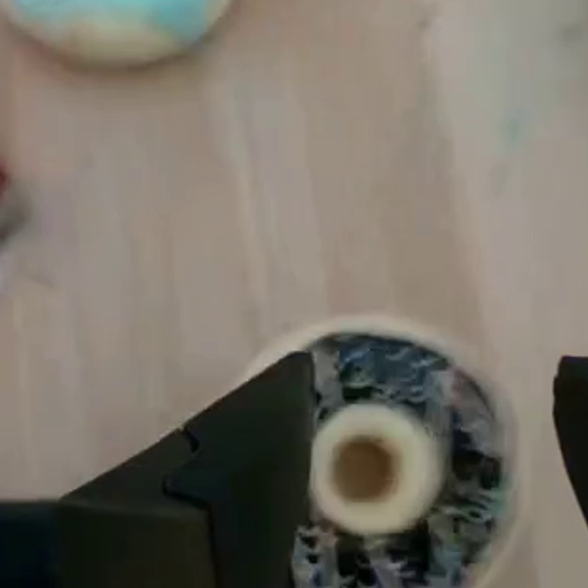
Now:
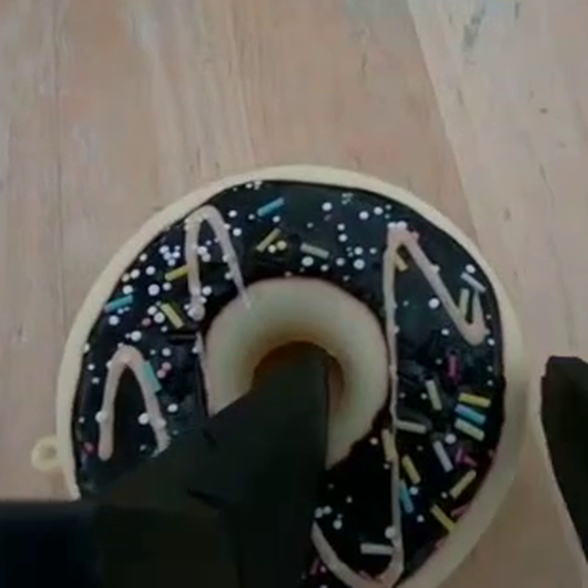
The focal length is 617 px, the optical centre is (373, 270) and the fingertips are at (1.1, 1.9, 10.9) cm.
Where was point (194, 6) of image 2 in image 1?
[276, 135]
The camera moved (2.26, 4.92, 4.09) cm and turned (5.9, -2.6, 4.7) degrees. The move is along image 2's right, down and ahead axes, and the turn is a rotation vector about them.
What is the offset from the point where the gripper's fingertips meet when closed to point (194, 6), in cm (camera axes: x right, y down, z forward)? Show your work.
Match in image 1: (276, 135)
Lens distortion: small
With the camera's turn undone = (276, 135) rotated by (-5.9, 2.6, -4.7) degrees = (298, 208)
Shift in y = 208 - 6 = 202 px
Pixels from centre = 208 - 270 = -62 px
Depth = (focal length * move down - pixels from centre * move ahead) / shift = (617 * 4.92 - (-62) * 4.09) / 202 = (3035.64 - (-253.58)) / 202 = 3289.22 / 202 = 16.3 cm
Right of the camera = (x - centre x) * depth / focal length = (194 - 373) * 16.3 / 617 = -4.7 cm
Down from the camera = (y - centre y) * depth / focal length = (6 - 270) * 16.3 / 617 = -7.0 cm
From the fingertips = (right, down, depth) - fingertips = (-4.7, -7.0, 16.3) - (1.1, 1.9, 10.9) = (-5.8, -8.9, 5.4) cm
Between the fingers? no
